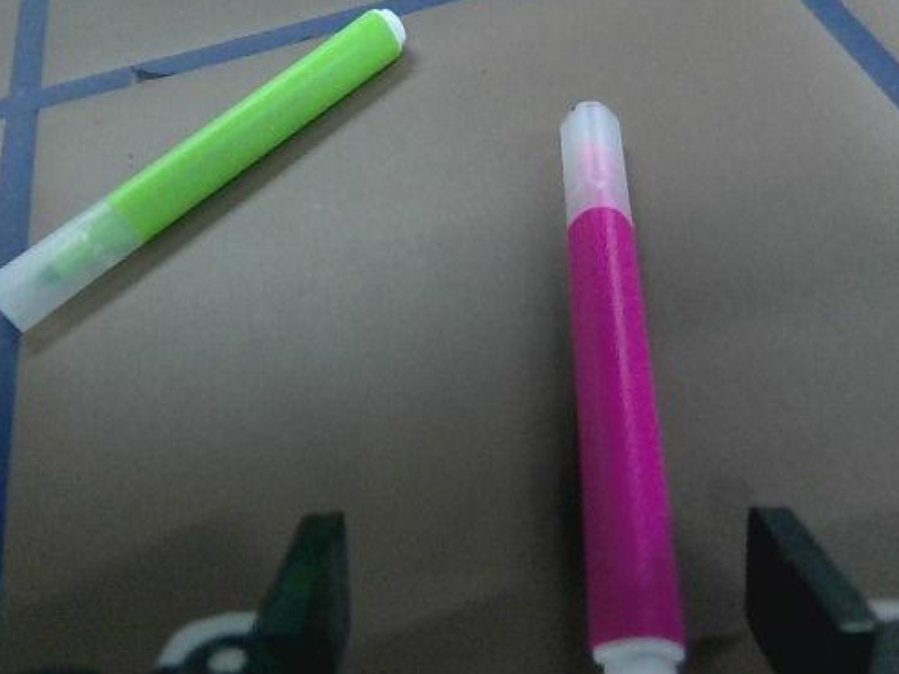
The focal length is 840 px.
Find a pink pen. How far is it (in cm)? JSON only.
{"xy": [632, 580], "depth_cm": 14.5}
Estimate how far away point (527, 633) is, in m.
0.155
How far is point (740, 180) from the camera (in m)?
0.214
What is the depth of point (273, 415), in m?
0.189
